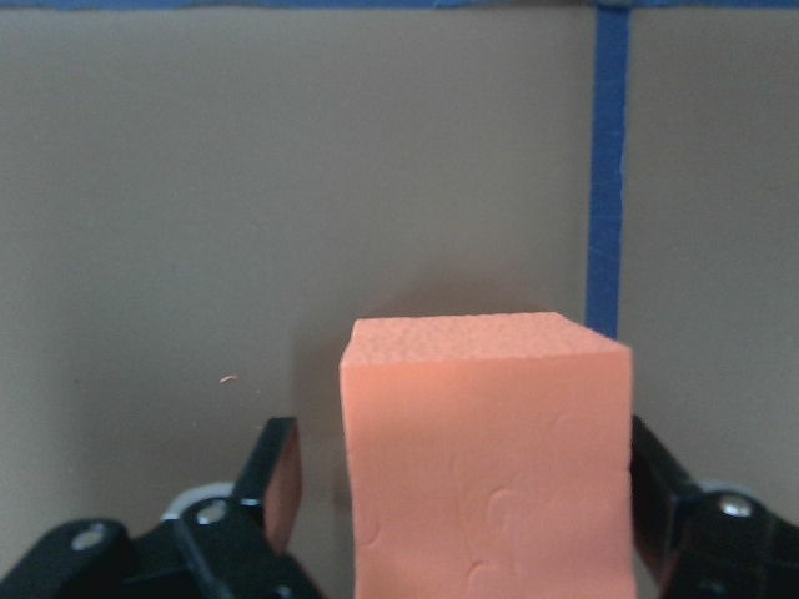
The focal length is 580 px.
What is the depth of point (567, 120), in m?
0.167
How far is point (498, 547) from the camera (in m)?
0.116
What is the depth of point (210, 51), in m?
0.163
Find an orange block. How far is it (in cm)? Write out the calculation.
Position in the image: (487, 423)
Edges: (348, 459), (629, 455)
Apparent size = √((629 - 348)² + (459 - 455)²) = 281 px
Real size ≈ 5.5 cm
Distance = focal length × real size / apparent size = 580 × 5.5 / 281 = 11.4 cm
